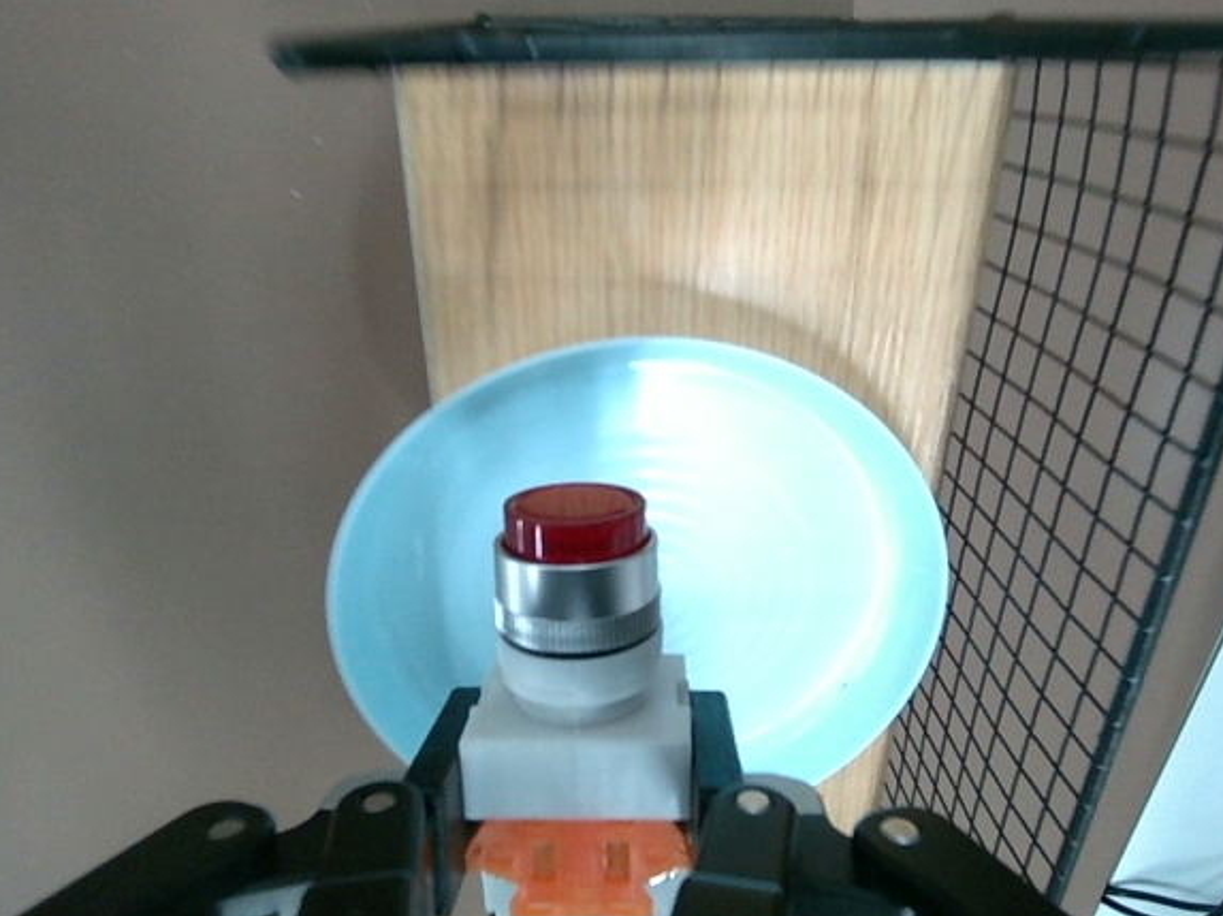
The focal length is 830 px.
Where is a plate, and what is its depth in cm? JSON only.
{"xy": [790, 509], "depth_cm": 25.7}
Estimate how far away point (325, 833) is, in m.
0.118
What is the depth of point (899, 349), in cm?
23.9
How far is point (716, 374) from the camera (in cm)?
22.8
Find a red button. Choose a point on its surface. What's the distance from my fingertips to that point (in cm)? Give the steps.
Where the fingertips would meet: at (586, 766), depth ~ 16.4 cm
Red button: at (562, 524), depth ~ 12.8 cm
Ahead = object depth - fingertip depth = 12.8 - 16.4 = -3.6 cm
Right of the fingertips ~ -0.1 cm
Down from the fingertips ~ -5.1 cm
Straight-line distance = sqrt(ahead**2 + right**2 + down**2) = sqrt((-3.6)**2 + (-0.1)**2 + (-5.1)**2) = 6.2 cm
